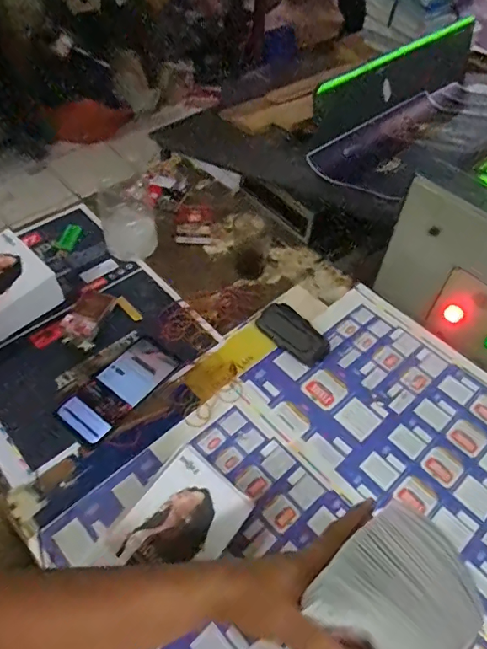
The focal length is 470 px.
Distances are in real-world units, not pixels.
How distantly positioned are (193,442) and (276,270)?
1.107 feet

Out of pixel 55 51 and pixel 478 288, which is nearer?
pixel 478 288

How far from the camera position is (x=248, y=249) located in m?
0.825

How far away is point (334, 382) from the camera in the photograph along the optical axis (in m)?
0.676

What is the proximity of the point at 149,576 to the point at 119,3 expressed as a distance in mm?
2337

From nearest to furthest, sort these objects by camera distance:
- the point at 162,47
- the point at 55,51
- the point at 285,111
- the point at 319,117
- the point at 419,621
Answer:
1. the point at 419,621
2. the point at 319,117
3. the point at 285,111
4. the point at 55,51
5. the point at 162,47

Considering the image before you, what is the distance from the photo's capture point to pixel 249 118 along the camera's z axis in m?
1.413

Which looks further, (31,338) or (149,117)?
(149,117)

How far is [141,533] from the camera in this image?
0.479m

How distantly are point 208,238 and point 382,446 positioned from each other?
1.487 feet

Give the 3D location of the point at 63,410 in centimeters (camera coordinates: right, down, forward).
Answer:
(-21.9, 10.4, 57.3)

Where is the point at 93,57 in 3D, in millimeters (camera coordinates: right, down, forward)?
(-712, -1269, 2241)

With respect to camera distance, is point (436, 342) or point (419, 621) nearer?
point (419, 621)

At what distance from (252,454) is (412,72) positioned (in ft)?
3.581

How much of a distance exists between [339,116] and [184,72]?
1.604 m

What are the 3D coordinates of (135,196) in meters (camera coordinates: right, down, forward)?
(-0.201, -0.237, 0.873)

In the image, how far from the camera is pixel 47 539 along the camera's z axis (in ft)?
1.758

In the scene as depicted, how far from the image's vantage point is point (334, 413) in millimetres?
647

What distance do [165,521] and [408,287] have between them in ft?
1.816

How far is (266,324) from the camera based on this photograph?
731 mm

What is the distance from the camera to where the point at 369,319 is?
74.9 centimetres

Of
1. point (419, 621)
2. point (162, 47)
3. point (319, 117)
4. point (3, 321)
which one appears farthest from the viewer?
point (162, 47)

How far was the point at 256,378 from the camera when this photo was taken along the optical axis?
677mm
